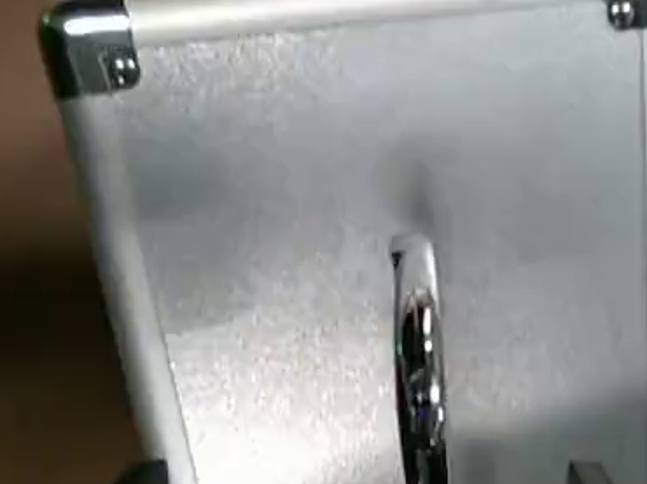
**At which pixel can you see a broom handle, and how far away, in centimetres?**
no broom handle visible

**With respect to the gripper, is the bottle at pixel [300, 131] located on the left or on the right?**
not in view

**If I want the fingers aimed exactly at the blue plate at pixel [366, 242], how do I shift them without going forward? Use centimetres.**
not found

